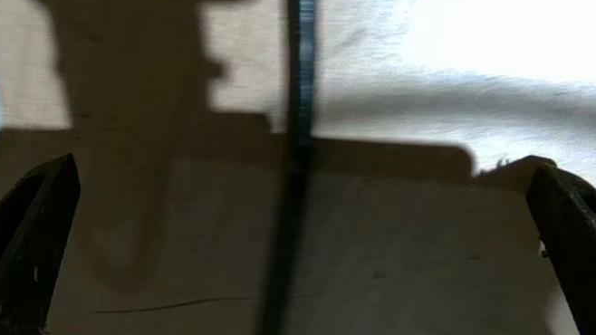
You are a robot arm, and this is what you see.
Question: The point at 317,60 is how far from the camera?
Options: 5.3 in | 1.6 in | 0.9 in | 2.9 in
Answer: 5.3 in

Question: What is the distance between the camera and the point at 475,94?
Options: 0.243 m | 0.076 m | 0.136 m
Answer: 0.136 m

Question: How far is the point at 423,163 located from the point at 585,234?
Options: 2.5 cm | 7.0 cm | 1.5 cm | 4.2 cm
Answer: 4.2 cm

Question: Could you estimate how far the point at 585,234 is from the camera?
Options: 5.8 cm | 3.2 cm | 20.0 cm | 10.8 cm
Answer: 10.8 cm

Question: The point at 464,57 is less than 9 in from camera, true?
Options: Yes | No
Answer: Yes

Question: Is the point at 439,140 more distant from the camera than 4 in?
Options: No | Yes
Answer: Yes

